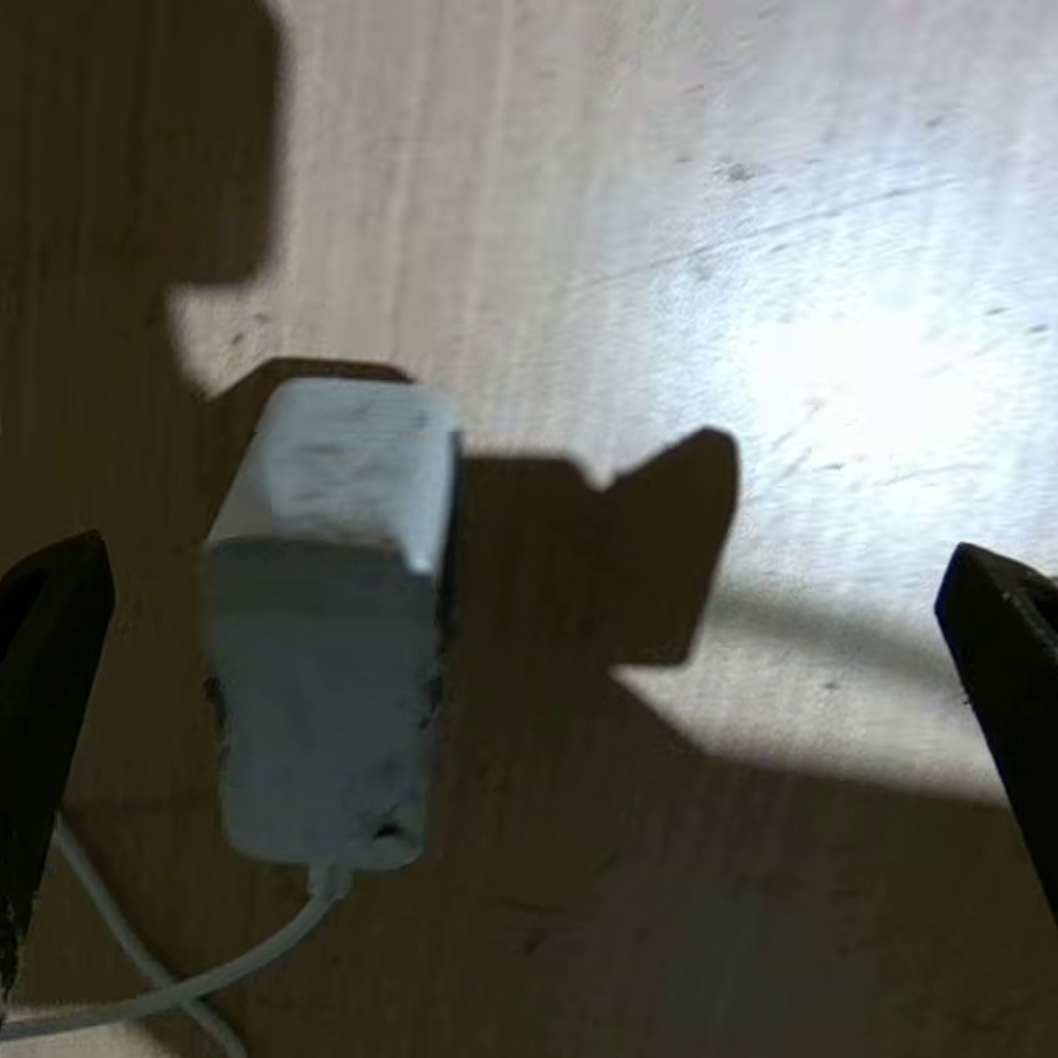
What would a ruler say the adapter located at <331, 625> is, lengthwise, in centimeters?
That's around 7.0 cm.
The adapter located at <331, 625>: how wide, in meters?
Roughly 0.030 m.
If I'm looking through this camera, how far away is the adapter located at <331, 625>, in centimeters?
About 13.5 cm.
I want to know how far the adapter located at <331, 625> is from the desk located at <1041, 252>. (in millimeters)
About 130 mm apart.
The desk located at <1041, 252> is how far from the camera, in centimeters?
It's 17.4 cm away.
